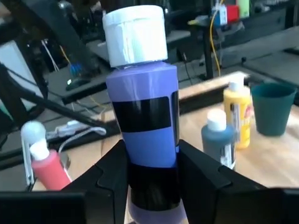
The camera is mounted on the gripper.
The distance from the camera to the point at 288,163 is 40.9 centimeters.
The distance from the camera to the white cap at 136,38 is 8.2 centimeters.
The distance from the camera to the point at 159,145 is 8.9 centimeters.
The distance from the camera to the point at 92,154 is 57.3 centimeters.
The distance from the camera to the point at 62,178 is 37.5 centimeters.
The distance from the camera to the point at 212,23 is 210.1 centimeters.
